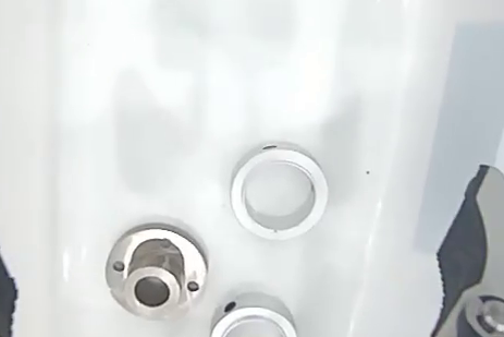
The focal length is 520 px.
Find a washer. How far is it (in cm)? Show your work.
Position in the image: (274, 157)
Edges: (278, 143), (278, 239)
Apparent size = 239 - 143 = 96 px
Real size ~ 5.0 cm
Distance = focal length * real size / apparent size = 520 * 5.0 / 96 = 27.1 cm
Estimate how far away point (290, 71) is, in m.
0.259
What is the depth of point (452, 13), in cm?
24.6
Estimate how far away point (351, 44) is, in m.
0.255
